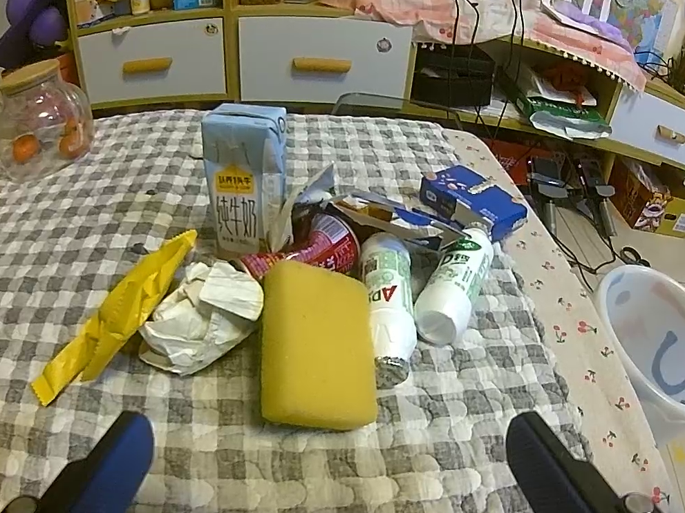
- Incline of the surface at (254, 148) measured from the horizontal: 84°
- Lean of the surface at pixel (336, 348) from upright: 57°
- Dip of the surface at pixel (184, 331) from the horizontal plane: 59°
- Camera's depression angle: 40°
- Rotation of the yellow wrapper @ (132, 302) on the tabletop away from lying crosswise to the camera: 54°
